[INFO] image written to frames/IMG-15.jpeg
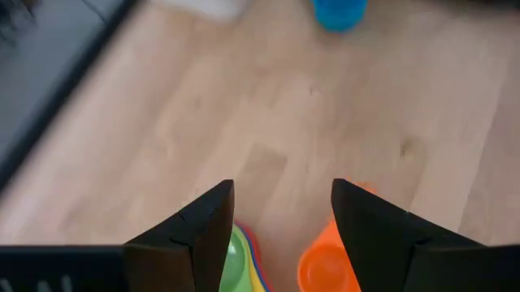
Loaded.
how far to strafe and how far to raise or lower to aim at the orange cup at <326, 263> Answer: right: 0.053m, down: 0.143m
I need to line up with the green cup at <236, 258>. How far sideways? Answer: left: 0.034m
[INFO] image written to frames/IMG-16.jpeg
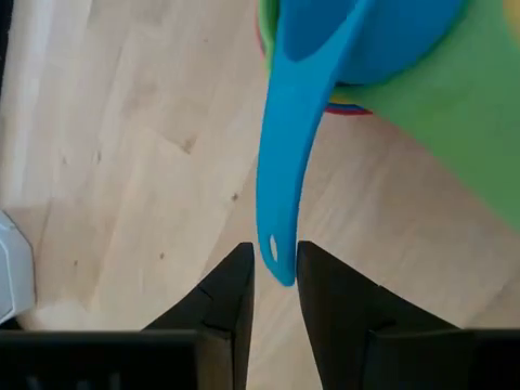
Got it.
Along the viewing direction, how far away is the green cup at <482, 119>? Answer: 0.144m
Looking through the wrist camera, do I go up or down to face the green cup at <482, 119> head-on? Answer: up
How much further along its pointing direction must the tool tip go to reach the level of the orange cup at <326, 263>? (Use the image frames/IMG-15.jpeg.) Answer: 0.110m
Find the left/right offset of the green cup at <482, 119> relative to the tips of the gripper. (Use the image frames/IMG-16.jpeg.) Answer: right: 0.088m
